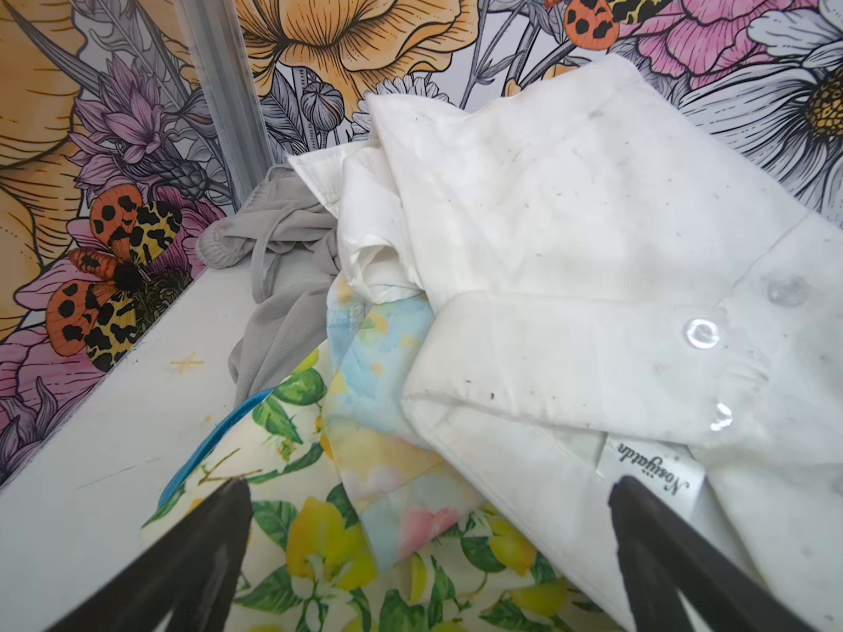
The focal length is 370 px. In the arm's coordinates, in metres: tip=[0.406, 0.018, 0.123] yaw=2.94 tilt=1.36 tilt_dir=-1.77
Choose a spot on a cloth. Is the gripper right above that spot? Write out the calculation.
Cloth: pixel (648, 299)
Going straight down, the gripper lands at: (428, 582)
Offset right in the picture ≈ 0.087 m
Offset up in the picture ≈ 0.070 m
Picture right, in the arm's axes = (cos(yaw), sin(yaw)) = (cos(2.94), sin(2.94)) = (-0.980, 0.200)
Picture up, in the arm's axes = (-sin(yaw), cos(yaw)) = (-0.200, -0.980)
Move = offset right × picture right + offset up × picture up = 0.087 × (-0.980, 0.200) + 0.070 × (-0.200, -0.980) = (-0.099, -0.051) m
Target = tip + move = (0.406, 0.018) + (-0.099, -0.051) = (0.307, -0.033) m
Distance to move = √((-0.099)² + (-0.051)²) = 0.111 m
Lined up (within 0.02 m)? 0.111 ≥ 0.02, so no
